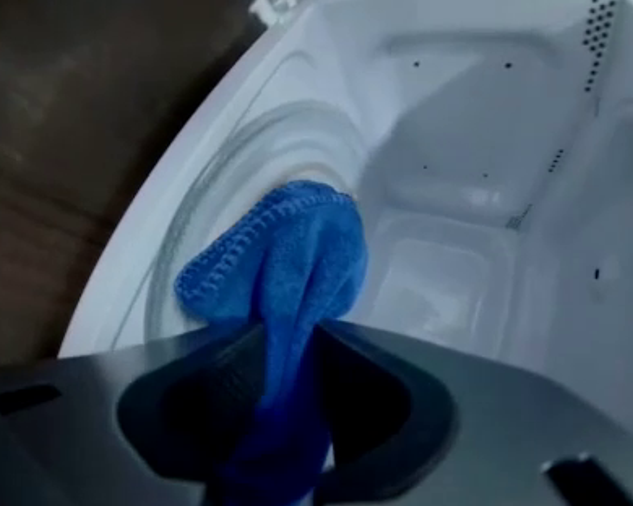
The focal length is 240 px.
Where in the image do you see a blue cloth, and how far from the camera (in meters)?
(283, 274), 0.104 meters

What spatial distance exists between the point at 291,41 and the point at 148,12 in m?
0.08

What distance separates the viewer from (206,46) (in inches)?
4.10

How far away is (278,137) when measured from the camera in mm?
121

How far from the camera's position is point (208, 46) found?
10.5 centimetres

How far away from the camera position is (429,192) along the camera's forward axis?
0.28 meters

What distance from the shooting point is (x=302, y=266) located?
0.11 metres

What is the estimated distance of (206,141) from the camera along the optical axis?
3.43 inches

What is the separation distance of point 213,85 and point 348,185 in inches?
5.38

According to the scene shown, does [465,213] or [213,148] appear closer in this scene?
[213,148]

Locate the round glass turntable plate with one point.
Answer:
(193, 213)

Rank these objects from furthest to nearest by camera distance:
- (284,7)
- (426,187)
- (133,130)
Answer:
(426,187)
(284,7)
(133,130)

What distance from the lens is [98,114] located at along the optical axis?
7.6cm

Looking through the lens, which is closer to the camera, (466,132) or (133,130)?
(133,130)

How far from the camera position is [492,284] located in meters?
0.27

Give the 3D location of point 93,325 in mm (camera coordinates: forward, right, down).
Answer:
(73, -84, 32)

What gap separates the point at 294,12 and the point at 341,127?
0.296ft

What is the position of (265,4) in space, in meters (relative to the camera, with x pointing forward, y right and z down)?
(0.117, -0.033, -0.176)

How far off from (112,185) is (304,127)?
0.11 metres
